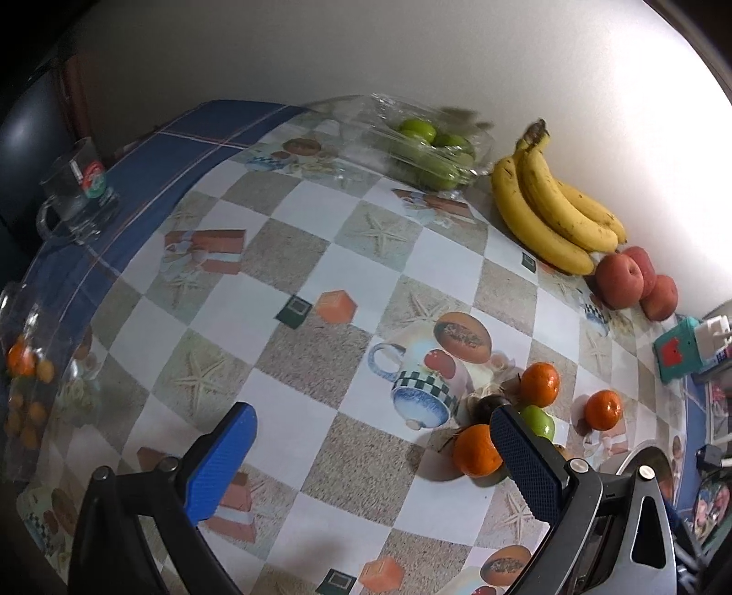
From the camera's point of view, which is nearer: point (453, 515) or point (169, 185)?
Point (453, 515) is in front.
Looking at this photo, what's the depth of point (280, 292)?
Looks like 21.3 centimetres.
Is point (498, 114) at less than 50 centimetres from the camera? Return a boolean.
true
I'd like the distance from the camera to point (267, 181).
Somewhere near 26.0 centimetres.
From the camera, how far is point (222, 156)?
Around 28.1 centimetres.
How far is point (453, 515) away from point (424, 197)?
About 30.4 centimetres apart.
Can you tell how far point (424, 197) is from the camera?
Close to 28.7 centimetres.
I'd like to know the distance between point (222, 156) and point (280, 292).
Somewhere around 23.6 centimetres.
